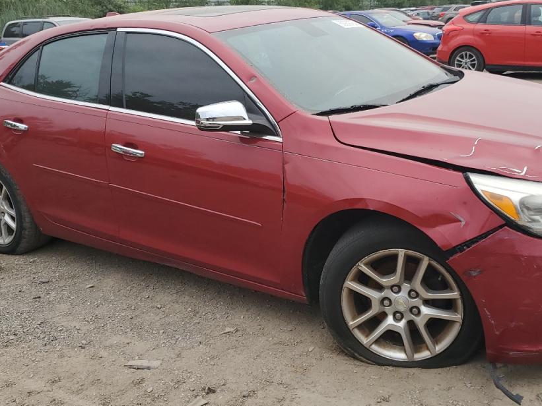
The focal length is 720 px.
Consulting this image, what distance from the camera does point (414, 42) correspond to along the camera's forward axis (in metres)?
17.2

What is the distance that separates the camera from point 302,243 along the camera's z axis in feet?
10.8

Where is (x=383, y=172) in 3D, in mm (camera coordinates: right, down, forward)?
(472, -128, 2968)

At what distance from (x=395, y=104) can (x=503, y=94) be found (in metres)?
0.63

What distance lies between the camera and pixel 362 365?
129 inches

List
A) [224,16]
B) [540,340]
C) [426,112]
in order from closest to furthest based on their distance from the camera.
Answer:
[540,340] → [426,112] → [224,16]

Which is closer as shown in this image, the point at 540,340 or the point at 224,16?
the point at 540,340

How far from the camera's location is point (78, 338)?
3794 mm

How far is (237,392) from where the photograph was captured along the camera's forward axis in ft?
10.3

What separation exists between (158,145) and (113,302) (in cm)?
104

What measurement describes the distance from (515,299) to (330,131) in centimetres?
108

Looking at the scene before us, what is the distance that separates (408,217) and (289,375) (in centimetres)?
95

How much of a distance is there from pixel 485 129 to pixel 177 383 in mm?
1769

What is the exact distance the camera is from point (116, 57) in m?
4.09

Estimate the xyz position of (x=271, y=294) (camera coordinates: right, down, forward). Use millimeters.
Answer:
(1, 472, 3711)

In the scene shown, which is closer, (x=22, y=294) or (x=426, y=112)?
(x=426, y=112)

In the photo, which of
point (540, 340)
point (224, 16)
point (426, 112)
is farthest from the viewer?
point (224, 16)

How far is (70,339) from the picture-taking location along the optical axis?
379 cm

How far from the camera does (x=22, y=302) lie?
4301mm

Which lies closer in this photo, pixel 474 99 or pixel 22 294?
pixel 474 99

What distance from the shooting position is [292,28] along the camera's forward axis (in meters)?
4.03

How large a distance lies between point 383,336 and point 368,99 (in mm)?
1179

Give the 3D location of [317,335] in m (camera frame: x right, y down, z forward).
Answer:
(0.23, 0.67, 3.63)
